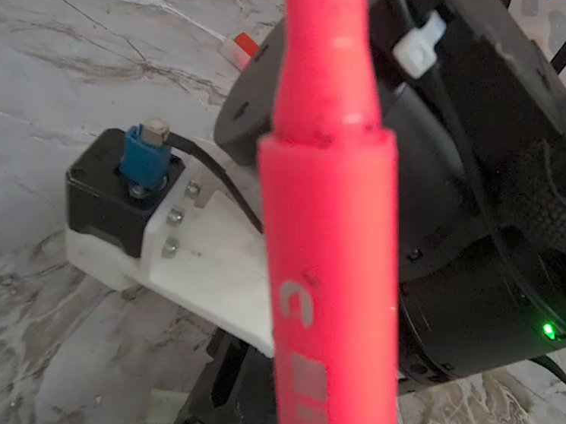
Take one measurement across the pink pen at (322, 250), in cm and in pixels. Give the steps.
Real span ≈ 1.4 cm
Opposite edges: (267, 251), (395, 249)
Span in pixels = √((395 − 267)² + (251 − 249)²) = 128 px
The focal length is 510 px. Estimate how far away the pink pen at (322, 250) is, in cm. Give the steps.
Distance = focal length × real span ÷ span in pixels = 510 × 1.4 ÷ 128 = 5.6 cm
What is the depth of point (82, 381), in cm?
25.9
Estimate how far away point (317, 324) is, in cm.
5.5
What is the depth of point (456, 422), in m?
0.339
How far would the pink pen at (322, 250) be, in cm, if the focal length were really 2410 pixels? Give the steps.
Distance = focal length × real span ÷ span in pixels = 2410 × 1.4 ÷ 128 = 26.4 cm
